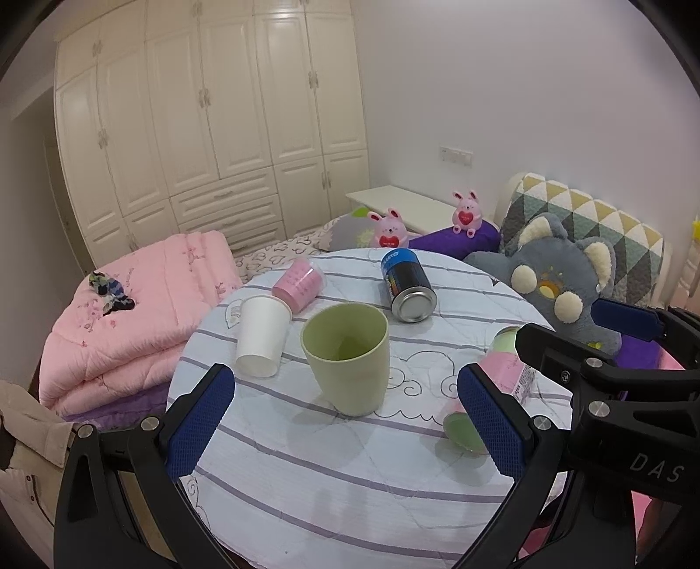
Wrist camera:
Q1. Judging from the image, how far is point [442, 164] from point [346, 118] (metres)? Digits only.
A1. 0.93

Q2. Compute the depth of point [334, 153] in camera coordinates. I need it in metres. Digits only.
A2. 1.92

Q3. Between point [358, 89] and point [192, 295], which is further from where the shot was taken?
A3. point [358, 89]

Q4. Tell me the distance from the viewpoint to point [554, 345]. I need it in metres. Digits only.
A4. 0.08

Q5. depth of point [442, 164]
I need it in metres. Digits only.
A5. 1.38

